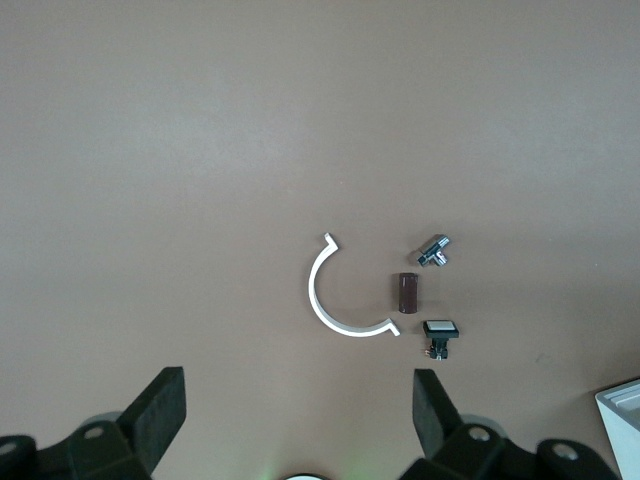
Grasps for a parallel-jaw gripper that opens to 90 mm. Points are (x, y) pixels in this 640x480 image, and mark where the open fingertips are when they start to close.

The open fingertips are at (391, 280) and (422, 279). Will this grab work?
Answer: Yes

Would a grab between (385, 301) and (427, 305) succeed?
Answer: Yes

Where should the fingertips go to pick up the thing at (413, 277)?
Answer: [[391, 291], [421, 291]]

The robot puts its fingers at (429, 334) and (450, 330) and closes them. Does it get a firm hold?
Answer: No

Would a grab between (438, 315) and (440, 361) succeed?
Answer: Yes

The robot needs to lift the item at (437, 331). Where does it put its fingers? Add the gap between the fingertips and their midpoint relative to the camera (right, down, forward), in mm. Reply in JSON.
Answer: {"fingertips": [[414, 332], [462, 332]], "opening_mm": 78, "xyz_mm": [190, 145, 637]}

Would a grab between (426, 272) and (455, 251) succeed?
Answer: Yes

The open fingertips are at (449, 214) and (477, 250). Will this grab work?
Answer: No

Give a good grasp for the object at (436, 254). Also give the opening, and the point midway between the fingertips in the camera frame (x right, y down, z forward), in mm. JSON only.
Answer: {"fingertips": [[423, 240], [447, 266]], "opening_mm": 59, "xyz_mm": [179, 15, 619]}

